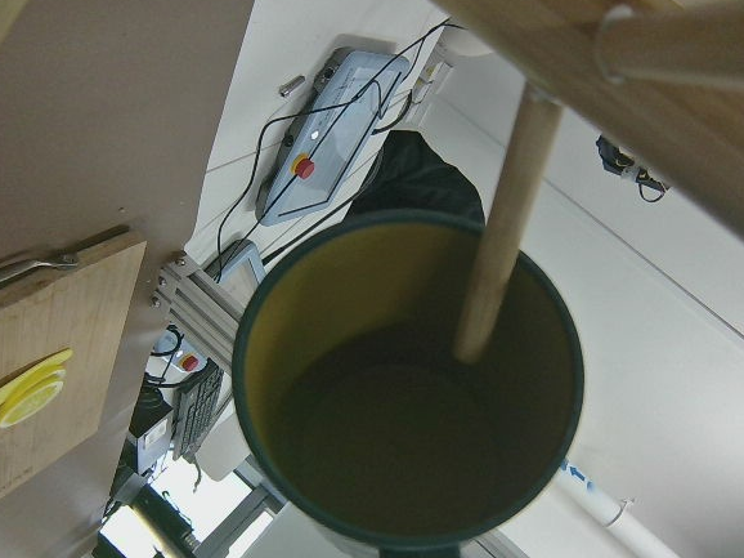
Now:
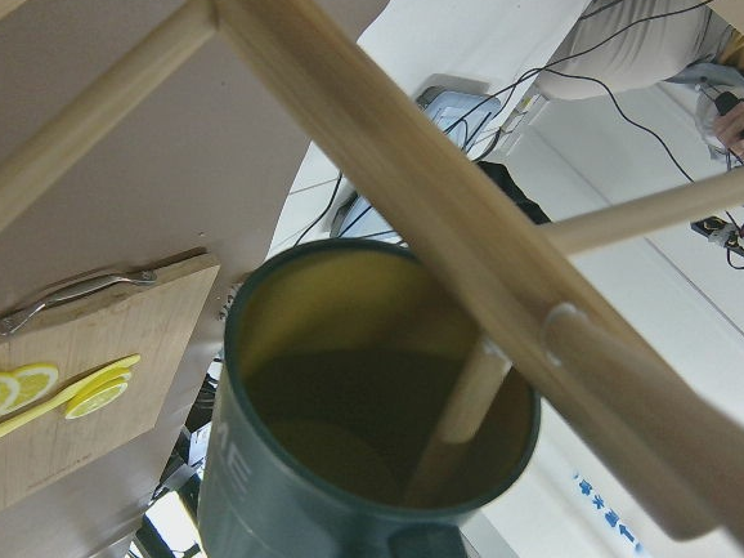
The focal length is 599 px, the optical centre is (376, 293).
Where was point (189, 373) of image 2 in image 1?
[128, 367]
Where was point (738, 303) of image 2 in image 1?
[651, 242]
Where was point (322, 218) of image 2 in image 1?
[245, 196]
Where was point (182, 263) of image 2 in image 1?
[104, 243]
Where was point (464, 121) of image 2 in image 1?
[375, 82]
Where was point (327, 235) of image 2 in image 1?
[252, 213]
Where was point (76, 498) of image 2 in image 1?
[22, 519]
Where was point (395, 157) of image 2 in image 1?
moved
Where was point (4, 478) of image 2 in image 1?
out of view
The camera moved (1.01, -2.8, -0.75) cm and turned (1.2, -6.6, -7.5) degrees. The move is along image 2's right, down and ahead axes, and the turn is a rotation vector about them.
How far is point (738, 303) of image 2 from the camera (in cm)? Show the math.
Match in image 1: (651, 242)
Lens distortion: small
Without the rotation = (651, 242) rotated by (-1.2, 6.6, 7.5) degrees = (743, 295)
Parallax in y = 295 - 303 = -8 px, too small to triangulate
Depth by eye ≈ 215.5 cm
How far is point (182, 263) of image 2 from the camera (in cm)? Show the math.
Match in image 1: (104, 243)
Lens distortion: small
Without the rotation = (104, 243) rotated by (-1.2, 6.6, 7.5) degrees = (191, 228)
Parallax in y = 228 - 263 = -35 px
Pixels from centre = 228 - 293 = -65 px
Depth = (focal length * move down - pixels from centre * move ahead) / parallax = (599 * (-2.8) - (-65) * (-0.75)) / (-35) = (-1677.2 - 48.75) / (-35) = -1725.95 / (-35) = 49.3 cm
